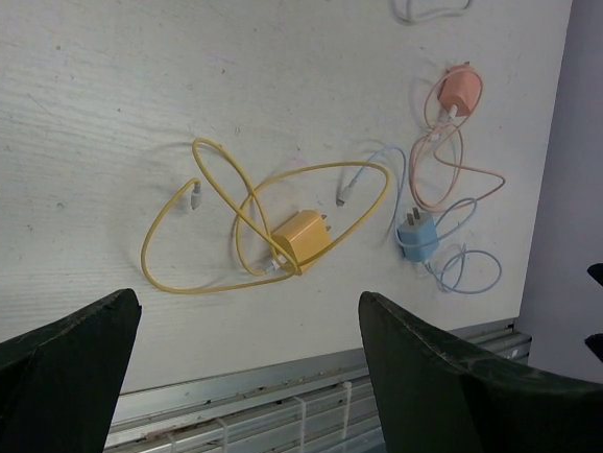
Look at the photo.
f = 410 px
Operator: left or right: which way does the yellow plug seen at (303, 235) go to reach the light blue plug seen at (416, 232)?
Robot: right
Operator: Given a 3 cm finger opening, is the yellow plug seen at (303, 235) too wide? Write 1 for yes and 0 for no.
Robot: 1
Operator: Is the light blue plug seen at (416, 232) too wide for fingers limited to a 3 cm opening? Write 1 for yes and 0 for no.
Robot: 1
